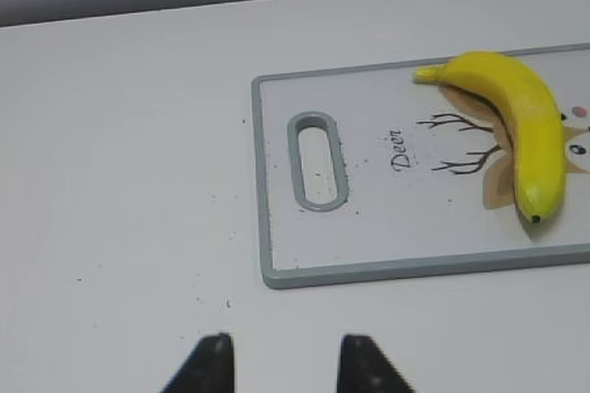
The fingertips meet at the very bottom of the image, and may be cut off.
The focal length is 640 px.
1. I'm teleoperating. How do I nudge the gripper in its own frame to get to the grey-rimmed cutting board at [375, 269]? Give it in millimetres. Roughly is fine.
The gripper should go 62 millimeters right, 107 millimeters down and 275 millimeters forward.
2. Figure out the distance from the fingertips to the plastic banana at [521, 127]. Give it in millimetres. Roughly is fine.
It measures 381 millimeters.
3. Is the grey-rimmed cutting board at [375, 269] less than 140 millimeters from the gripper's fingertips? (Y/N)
N
